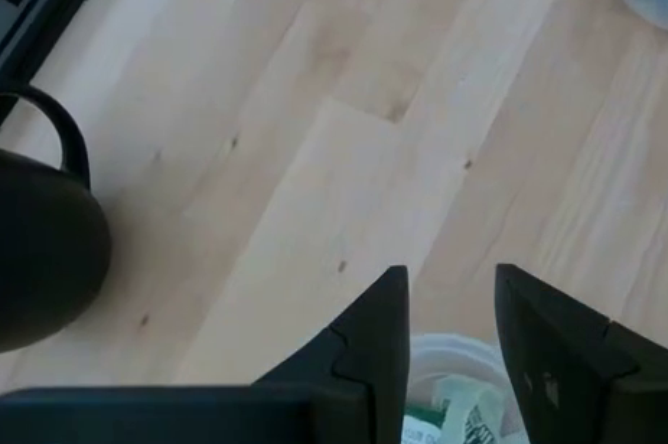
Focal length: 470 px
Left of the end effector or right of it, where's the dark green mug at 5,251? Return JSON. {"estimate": "left"}
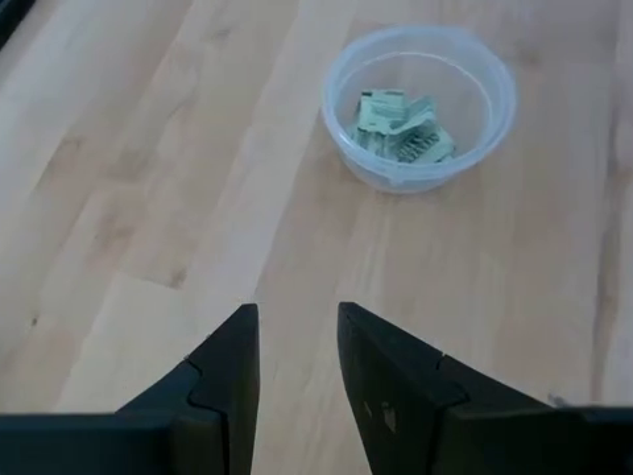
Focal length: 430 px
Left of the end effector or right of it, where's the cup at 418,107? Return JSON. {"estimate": "right"}
